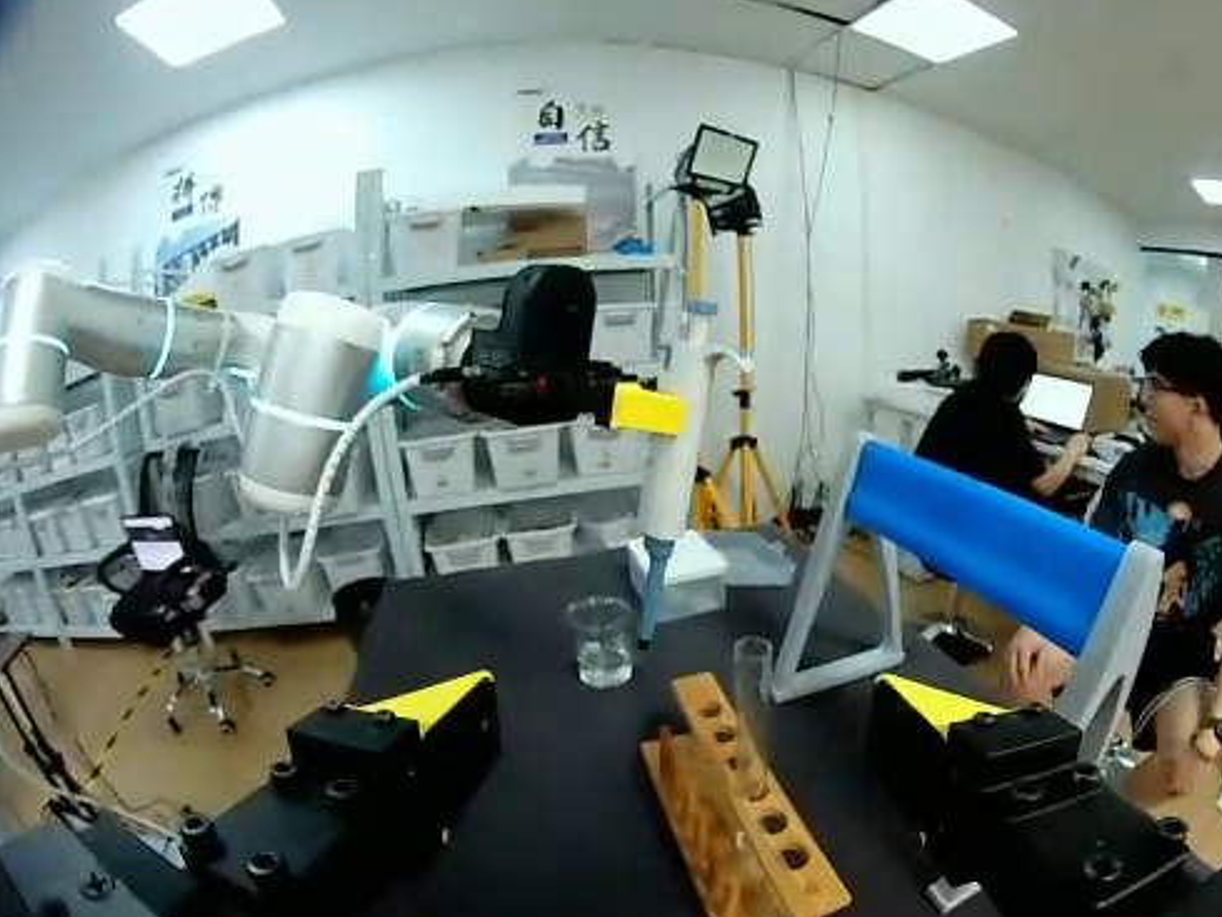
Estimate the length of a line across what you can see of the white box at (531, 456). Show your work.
Real span ≈ 25.3 cm
Opposite edges: (490, 460), (558, 454)
Span in pixels = √((558 − 490)² + (460 − 454)²) = 68 px
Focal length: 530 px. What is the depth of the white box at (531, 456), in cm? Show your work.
Depth = focal length × real span / span in pixels = 530 × 25.3 / 68 = 197.2 cm
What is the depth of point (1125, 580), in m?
0.201
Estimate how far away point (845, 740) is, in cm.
44.6
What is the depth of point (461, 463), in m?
1.829
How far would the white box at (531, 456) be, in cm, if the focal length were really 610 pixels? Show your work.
Depth = focal length × real span / span in pixels = 610 × 25.3 / 68 = 227.0 cm
